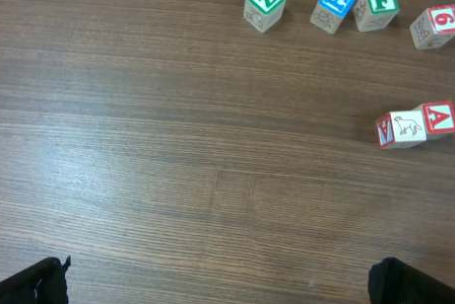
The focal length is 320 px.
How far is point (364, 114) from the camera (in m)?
0.328
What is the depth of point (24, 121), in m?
0.326
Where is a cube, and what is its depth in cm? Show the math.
Location: (440, 118)
Endpoints: (432, 102), (444, 136)
Span in the image = sqrt((444 - 432)**2 + (136 - 102)**2) = 36 px
Actual span ~ 3.3 cm
Depth = focal length * actual span / span in the image = 320 * 3.3 / 36 = 29.3 cm
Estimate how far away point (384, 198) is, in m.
0.310
